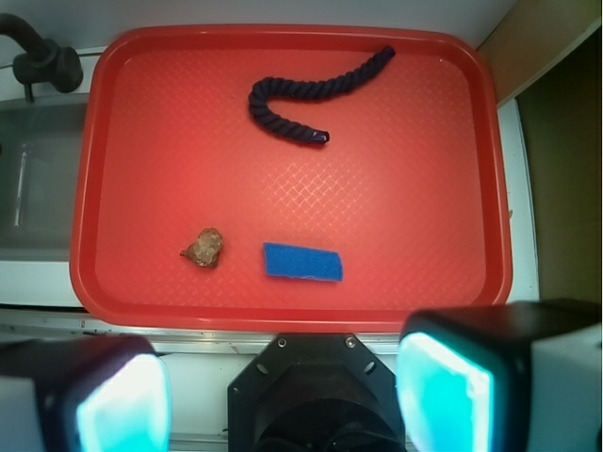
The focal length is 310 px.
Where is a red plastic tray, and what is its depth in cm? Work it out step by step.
Location: (490, 188)
Endpoints: (79, 177), (504, 181)
Span in the image = sqrt((504 - 79)^2 + (181 - 177)^2) = 425 px
Physical span: about 40.7 cm
Depth = focal length * physical span / span in the image = 310 * 40.7 / 425 = 29.7 cm
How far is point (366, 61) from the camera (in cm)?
32.3
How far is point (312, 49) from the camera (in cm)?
32.4
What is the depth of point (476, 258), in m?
0.296
